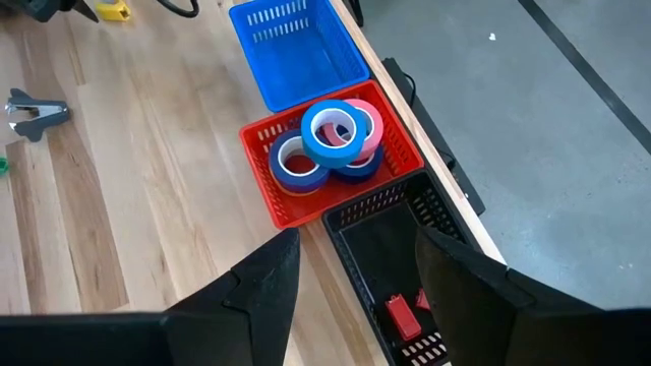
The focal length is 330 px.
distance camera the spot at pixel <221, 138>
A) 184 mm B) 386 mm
B
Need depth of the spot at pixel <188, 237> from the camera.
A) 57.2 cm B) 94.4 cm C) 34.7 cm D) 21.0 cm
C
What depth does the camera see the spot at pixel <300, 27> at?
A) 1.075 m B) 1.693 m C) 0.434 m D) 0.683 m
C
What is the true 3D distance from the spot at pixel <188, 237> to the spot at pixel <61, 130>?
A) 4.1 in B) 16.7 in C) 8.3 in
C
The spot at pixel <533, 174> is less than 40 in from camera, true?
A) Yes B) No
B
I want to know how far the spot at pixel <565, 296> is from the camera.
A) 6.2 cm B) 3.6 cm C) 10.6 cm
A
